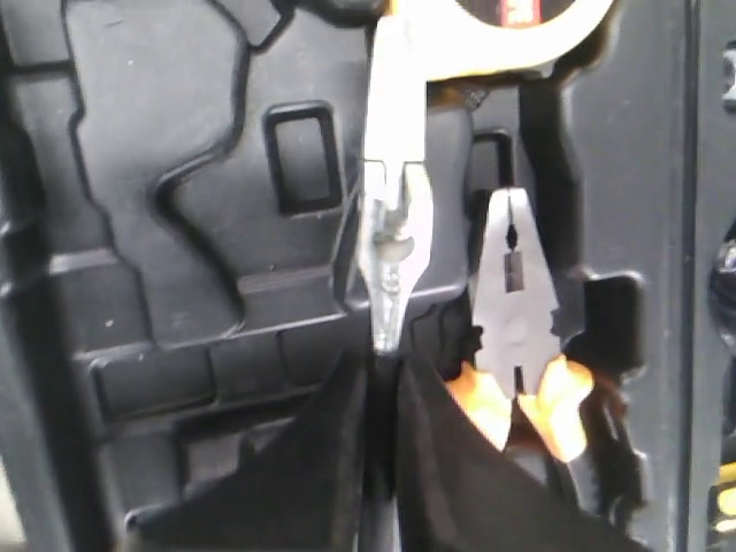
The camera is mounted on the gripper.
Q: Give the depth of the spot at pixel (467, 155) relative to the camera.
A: 13.6 cm, roughly.
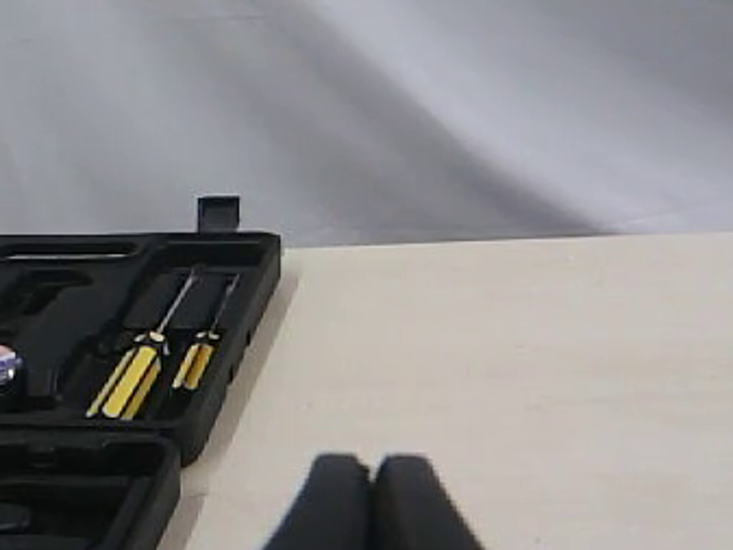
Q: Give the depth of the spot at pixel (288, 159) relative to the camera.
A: 92.4 cm, roughly.
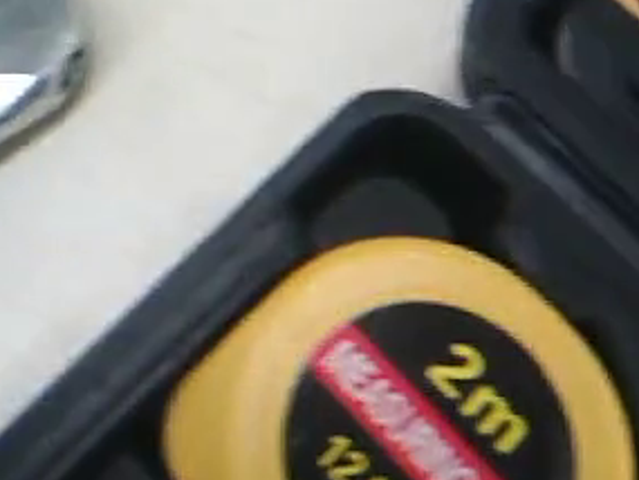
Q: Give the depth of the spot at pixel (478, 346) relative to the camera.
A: 15.7 cm, roughly.
